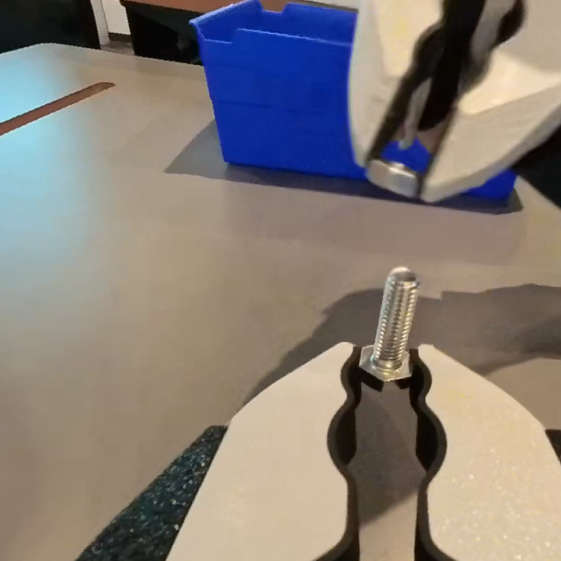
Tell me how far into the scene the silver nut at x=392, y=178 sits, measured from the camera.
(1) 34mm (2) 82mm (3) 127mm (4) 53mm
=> 3
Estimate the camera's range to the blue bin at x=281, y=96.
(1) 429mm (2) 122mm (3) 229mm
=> 1
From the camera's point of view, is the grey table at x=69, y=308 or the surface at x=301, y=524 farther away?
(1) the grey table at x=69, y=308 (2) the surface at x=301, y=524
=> 1
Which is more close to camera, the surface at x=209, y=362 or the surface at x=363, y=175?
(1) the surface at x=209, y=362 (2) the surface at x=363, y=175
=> 1
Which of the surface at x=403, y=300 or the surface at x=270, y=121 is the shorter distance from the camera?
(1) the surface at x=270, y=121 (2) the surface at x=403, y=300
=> 2
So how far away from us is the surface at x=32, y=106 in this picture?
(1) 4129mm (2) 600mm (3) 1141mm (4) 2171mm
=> 2
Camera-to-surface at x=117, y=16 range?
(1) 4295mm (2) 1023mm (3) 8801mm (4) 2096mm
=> 1
